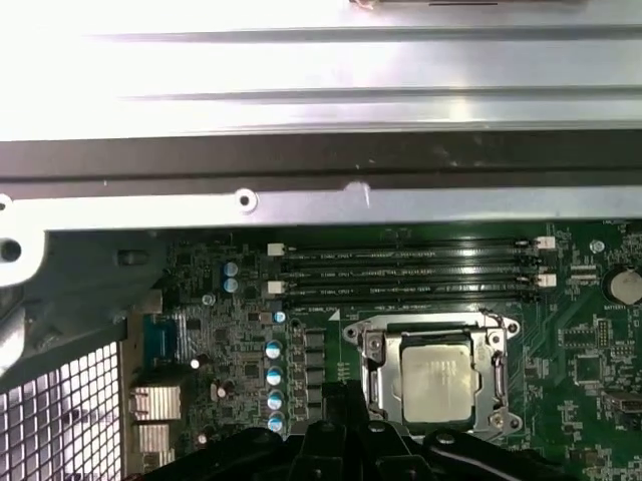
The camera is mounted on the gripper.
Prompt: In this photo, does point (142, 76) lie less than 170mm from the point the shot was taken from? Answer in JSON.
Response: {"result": false}

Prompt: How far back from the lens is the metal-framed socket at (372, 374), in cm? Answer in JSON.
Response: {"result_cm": 22}

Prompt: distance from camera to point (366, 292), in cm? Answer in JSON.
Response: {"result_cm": 23}

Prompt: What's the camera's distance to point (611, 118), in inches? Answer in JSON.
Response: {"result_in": 10}

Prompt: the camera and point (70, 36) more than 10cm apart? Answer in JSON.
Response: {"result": true}

